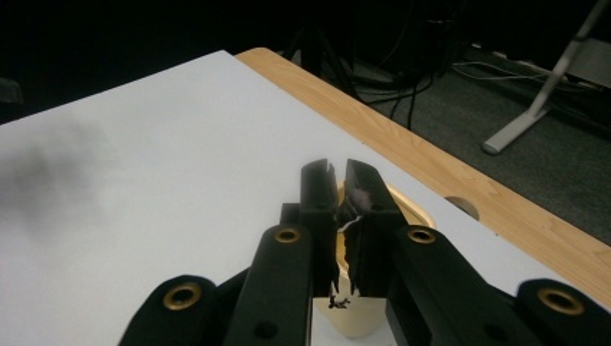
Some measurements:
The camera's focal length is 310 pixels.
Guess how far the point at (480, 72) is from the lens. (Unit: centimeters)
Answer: about 177cm
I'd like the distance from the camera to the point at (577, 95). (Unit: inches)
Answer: about 61in
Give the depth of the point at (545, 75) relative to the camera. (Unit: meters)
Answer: about 1.72m
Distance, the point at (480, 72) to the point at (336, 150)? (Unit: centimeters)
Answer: about 172cm
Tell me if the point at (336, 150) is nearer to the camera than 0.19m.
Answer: no
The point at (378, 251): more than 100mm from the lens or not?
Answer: no
